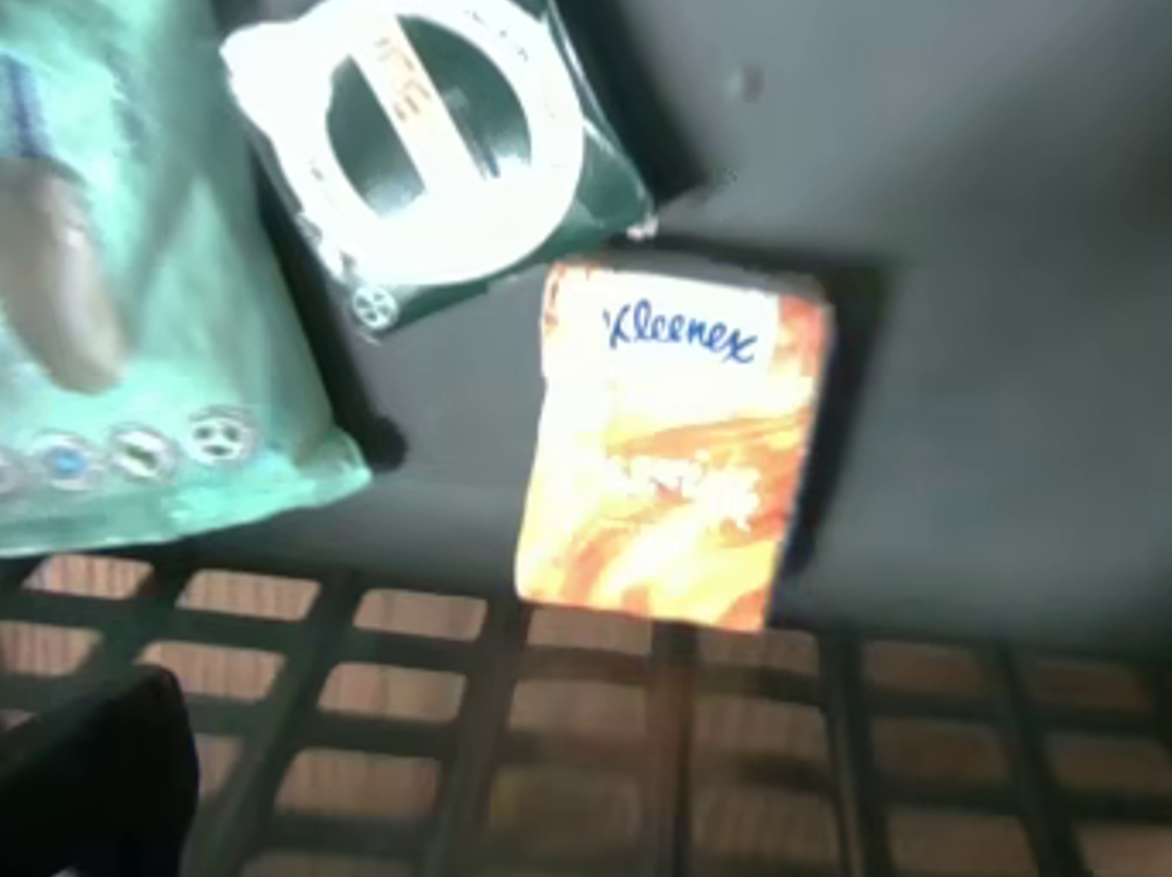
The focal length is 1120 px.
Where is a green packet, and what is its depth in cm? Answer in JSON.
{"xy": [11, 66], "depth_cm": 19.2}
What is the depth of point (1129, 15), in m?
0.22
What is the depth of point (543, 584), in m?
0.23
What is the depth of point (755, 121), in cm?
22.4
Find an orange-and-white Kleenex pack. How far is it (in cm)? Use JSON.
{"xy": [683, 351], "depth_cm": 21.3}
